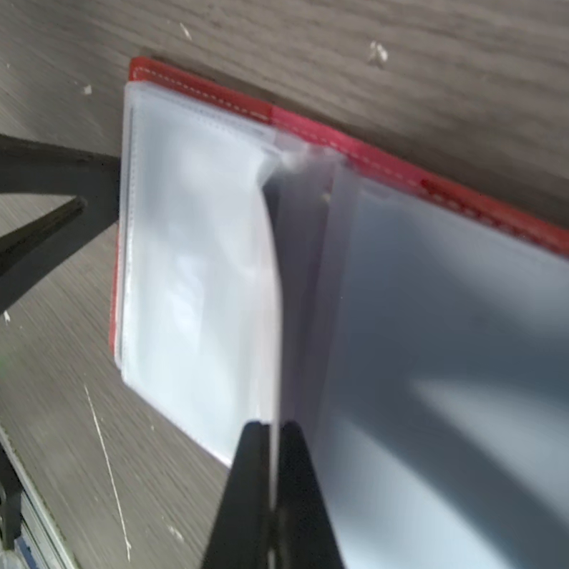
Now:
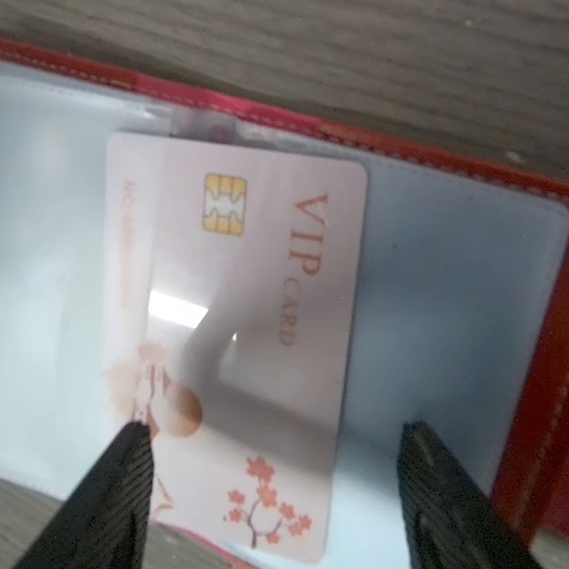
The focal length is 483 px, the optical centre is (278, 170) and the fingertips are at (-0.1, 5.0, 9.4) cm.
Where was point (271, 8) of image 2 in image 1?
[444, 88]
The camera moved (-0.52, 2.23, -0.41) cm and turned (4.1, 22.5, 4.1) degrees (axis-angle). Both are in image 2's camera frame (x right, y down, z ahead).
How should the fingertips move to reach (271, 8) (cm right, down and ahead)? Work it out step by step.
Match in image 1: (444, 88)
Lens distortion: small
Corrected for the turn = (444, 88) rotated by (-4.1, -22.5, -4.1) degrees = (243, 122)
Disparity in y = 122 - 8 = 114 px
Pixels from centre = 122 - 170 = -48 px
Depth = (focal length * move down - pixels from centre * move ahead) / disparity = (483 * 2.23 - (-48) * (-0.41)) / 114 = (1077.09 - 19.68) / 114 = 1057.41 / 114 = 9.3 cm
Right of the camera ~ -0.1 cm
Down from the camera ~ -2.9 cm
From the fingertips = (right, down, depth) - fingertips = (-0.1, -2.9, 9.3) - (-0.1, 5.0, 9.4) = (0.0, -7.9, -0.1) cm
Between the fingers? no
